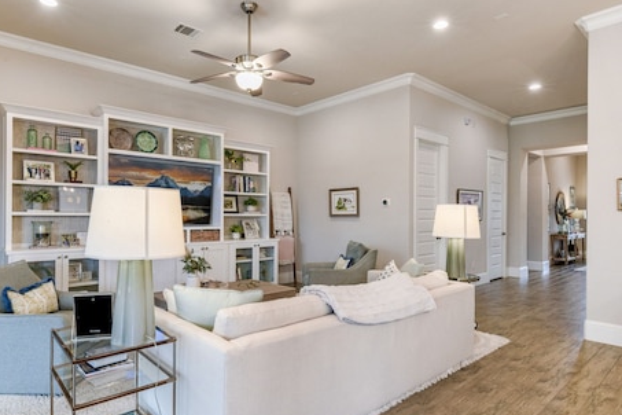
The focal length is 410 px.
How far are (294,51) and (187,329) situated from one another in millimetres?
3741

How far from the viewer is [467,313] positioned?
348cm

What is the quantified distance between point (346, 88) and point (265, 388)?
17.0 feet

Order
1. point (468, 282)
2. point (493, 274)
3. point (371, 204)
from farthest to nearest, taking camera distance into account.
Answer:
point (493, 274), point (371, 204), point (468, 282)

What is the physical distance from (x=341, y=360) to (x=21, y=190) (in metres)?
4.07

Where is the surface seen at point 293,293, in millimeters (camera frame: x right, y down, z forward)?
(-193, 898, 4182)

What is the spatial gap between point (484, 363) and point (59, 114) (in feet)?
16.1

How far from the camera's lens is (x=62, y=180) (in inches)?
181

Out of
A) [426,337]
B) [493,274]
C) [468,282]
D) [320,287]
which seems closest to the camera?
[320,287]

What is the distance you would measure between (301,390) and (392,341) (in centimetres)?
82

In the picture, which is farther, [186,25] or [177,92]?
[177,92]

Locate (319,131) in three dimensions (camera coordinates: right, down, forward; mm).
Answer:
(127, -1296, 7025)

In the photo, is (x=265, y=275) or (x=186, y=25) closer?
(x=186, y=25)

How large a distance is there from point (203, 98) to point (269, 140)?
136 centimetres

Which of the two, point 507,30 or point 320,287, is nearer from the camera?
point 320,287

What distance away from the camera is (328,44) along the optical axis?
15.4ft

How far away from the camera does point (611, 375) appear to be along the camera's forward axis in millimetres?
3296

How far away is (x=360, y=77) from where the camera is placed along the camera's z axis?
5808 mm

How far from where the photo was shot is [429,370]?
3034 millimetres

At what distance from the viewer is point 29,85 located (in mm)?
4525

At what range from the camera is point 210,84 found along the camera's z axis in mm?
6029

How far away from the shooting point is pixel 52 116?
4.31 metres

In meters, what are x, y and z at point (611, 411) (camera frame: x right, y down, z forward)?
(1.96, 1.34, 2.70)
